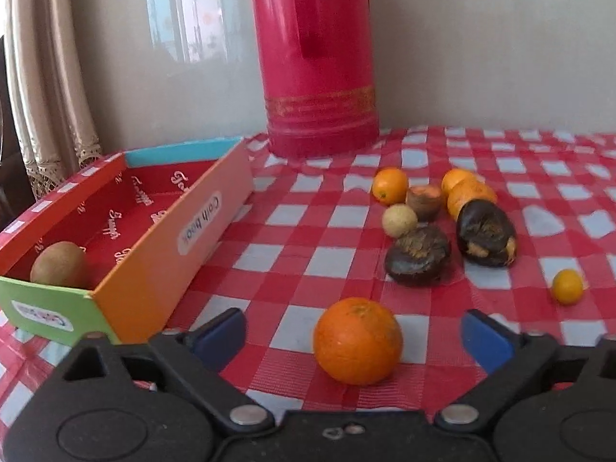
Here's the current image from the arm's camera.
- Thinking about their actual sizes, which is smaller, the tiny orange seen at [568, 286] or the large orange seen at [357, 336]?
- The tiny orange.
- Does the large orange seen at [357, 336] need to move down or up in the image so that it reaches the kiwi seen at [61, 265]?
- Up.
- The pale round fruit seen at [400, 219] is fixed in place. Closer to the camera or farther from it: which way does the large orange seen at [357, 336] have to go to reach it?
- Farther.
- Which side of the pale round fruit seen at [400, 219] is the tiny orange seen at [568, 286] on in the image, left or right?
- Right.
